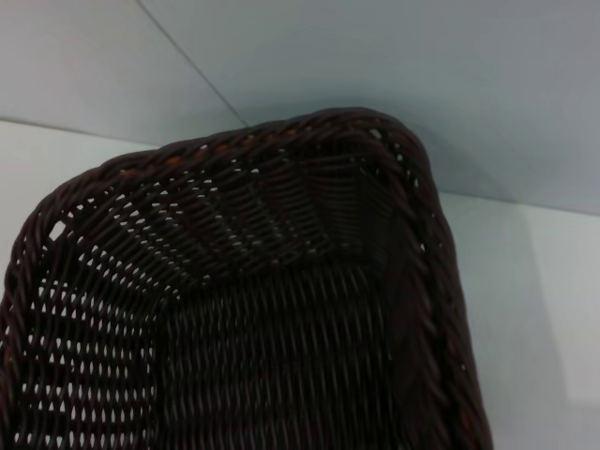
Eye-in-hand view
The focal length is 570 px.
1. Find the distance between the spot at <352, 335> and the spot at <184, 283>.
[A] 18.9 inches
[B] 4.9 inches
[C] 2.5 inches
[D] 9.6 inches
B
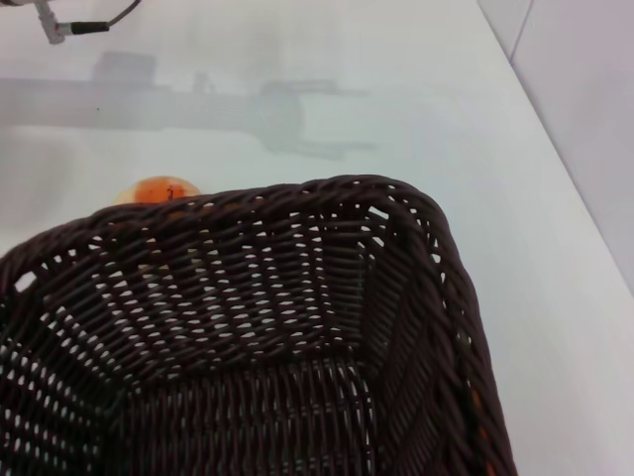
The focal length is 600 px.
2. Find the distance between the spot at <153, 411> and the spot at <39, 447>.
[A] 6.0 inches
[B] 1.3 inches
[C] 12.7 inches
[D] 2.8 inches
D
